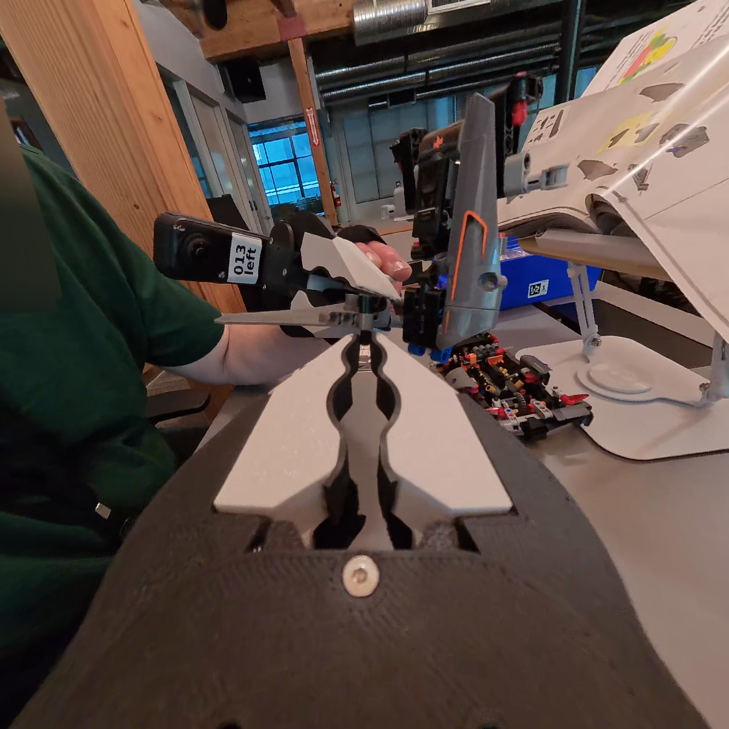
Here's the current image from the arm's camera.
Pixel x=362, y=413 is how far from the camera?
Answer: 41 cm
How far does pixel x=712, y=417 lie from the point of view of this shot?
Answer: 30 cm
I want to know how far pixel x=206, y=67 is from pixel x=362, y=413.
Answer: 580 cm
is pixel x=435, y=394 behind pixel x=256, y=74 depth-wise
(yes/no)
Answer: No
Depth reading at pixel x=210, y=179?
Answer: 405 cm
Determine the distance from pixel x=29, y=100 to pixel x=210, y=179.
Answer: 191 cm
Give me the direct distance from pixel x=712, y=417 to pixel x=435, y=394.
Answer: 39 cm
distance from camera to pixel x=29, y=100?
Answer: 227 cm
